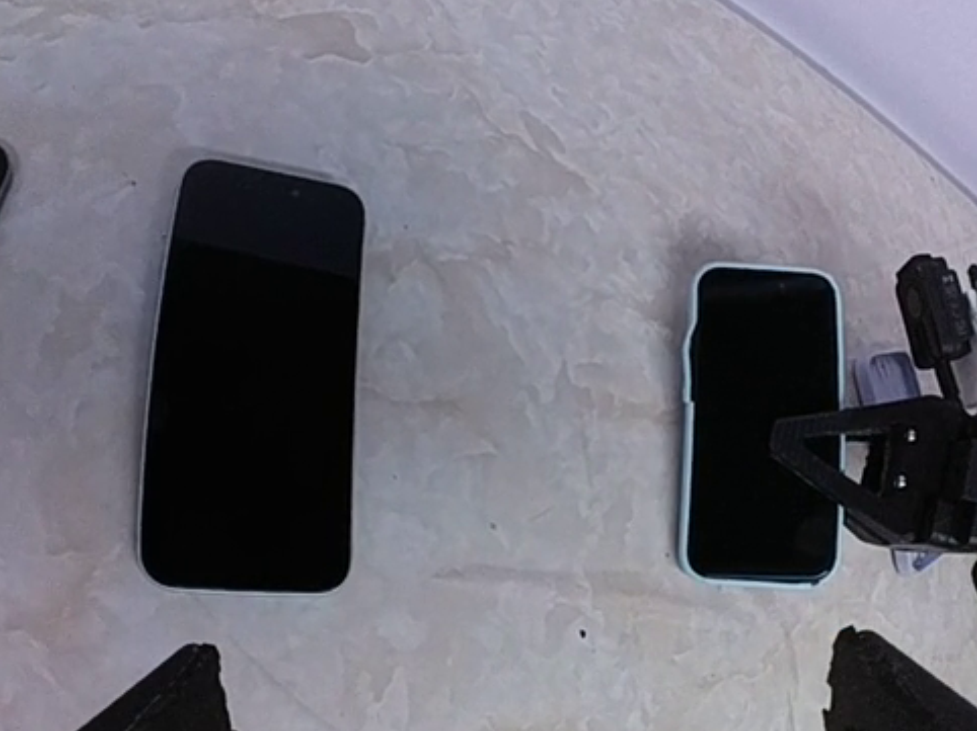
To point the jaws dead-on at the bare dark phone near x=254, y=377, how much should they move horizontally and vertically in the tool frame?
87 mm left / 24 mm down
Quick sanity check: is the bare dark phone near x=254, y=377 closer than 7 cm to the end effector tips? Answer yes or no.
no
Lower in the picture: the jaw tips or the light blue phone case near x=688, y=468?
the jaw tips
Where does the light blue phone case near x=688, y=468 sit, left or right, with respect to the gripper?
right
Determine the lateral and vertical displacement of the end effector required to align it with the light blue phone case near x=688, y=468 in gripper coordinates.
76 mm right / 106 mm down
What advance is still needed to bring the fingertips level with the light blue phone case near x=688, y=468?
192 mm
